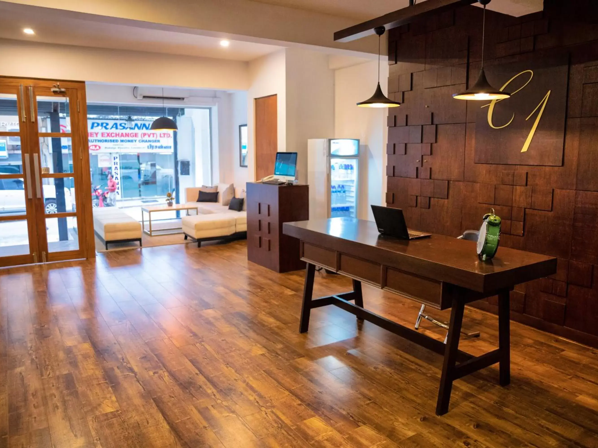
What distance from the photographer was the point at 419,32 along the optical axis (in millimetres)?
5052

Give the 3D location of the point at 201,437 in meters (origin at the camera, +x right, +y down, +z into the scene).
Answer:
(-0.55, 1.21, 2.61)

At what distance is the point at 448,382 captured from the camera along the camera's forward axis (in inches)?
110

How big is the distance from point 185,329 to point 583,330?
3.45 m

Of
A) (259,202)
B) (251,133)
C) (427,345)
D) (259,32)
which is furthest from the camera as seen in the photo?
(251,133)

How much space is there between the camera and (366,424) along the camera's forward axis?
2.70 metres

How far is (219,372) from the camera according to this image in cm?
337

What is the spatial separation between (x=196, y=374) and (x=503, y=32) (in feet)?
13.1

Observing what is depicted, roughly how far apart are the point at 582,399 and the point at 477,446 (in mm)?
996

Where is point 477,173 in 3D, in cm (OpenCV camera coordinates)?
(178, -51, 455)

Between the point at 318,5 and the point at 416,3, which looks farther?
the point at 318,5

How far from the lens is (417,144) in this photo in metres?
5.17

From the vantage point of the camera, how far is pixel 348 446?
8.20ft

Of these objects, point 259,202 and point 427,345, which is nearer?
point 427,345

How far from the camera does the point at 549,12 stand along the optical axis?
382 cm

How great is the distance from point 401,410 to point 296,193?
367 centimetres

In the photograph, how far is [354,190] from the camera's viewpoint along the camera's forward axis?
7.55 m

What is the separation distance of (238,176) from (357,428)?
8625 millimetres

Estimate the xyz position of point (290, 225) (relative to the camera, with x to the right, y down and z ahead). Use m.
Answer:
(-0.07, 0.01, 4.08)

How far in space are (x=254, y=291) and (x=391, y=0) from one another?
345cm

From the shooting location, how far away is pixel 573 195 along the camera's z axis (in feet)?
12.3

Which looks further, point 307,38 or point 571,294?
point 307,38

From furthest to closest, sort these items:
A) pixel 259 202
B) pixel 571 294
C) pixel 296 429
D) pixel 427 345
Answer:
pixel 259 202
pixel 571 294
pixel 427 345
pixel 296 429
